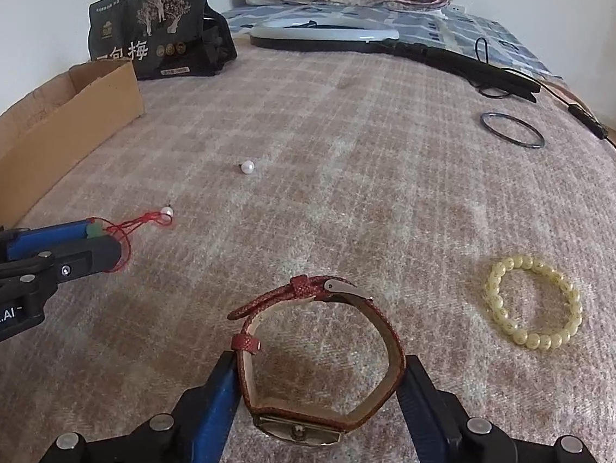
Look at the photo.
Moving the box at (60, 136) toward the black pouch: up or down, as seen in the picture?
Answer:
Up.
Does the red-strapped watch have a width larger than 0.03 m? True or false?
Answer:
True.
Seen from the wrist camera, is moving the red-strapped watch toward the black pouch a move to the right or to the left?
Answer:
Left.
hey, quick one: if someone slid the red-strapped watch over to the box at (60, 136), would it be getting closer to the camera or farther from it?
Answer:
Farther.
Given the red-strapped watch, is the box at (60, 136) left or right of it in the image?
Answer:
Left.
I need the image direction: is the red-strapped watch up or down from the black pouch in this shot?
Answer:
Down.
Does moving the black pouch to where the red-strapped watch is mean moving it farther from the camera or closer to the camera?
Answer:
Closer.
